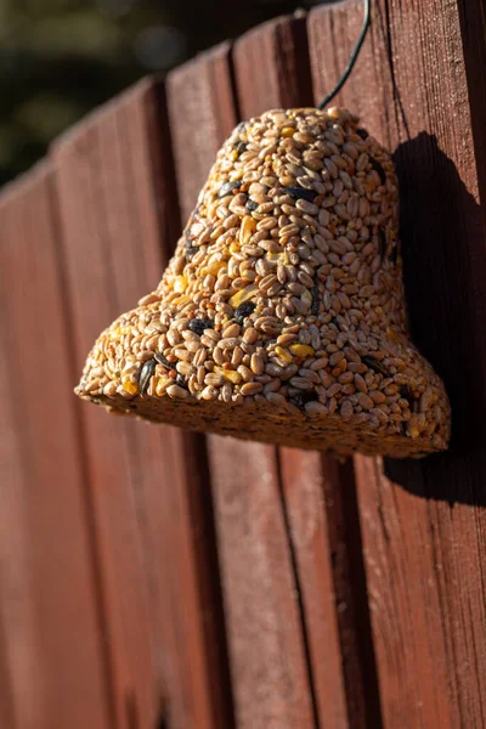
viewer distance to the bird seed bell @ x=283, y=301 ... 45.7 cm
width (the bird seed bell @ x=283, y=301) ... 10.8 cm
